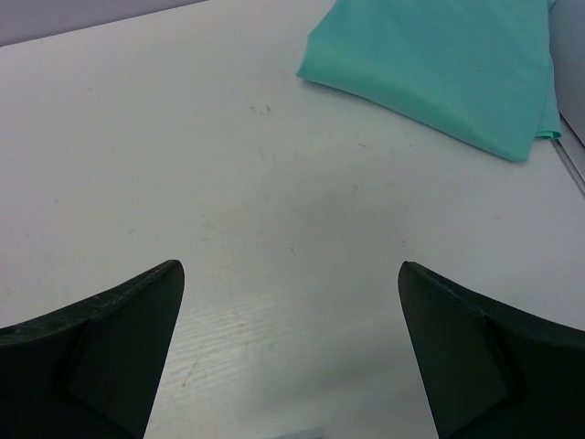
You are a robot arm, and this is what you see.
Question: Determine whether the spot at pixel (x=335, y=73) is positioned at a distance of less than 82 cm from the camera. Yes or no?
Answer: yes

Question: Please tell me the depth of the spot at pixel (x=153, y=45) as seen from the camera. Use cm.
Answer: 40.5

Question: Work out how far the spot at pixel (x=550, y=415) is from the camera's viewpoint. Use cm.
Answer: 6.2

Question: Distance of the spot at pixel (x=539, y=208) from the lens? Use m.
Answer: 0.328

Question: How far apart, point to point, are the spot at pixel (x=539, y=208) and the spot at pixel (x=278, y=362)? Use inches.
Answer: 10.8

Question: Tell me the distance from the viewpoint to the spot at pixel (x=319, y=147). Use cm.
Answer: 35.5

